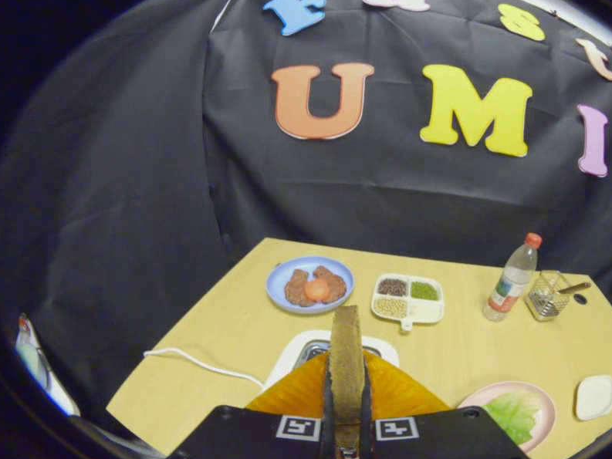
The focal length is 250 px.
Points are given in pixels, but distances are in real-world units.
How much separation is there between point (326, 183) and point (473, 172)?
0.47 meters

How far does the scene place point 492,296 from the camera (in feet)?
1.31

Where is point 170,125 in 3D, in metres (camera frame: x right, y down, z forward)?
(-0.457, -0.382, 0.642)

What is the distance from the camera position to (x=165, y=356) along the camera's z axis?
354 mm

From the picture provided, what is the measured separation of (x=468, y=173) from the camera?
62.4cm

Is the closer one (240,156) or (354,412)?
(354,412)

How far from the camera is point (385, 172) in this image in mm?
710

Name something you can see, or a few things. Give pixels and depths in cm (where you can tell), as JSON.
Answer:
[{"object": "small white rounded dish", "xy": [595, 396]}, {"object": "pale wooden table", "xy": [473, 347], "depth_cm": 33.9}, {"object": "blue plate", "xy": [282, 277], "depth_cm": 60.6}, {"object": "white toaster", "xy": [312, 347], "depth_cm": 24.0}, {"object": "white cord", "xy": [204, 365]}, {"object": "clear glass container", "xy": [547, 296]}]

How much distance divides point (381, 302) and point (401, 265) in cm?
20.8

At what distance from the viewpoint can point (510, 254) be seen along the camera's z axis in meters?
0.65

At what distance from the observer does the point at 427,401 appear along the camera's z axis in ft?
0.22

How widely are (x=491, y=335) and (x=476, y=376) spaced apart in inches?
5.06

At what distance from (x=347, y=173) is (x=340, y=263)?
0.33 metres

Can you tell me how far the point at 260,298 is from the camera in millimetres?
545

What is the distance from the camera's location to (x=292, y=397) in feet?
0.27

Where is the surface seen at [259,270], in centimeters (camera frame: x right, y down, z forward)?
(-12.9, 12.4, 66.2)

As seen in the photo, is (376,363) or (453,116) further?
(453,116)

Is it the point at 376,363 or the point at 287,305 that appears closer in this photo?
the point at 376,363
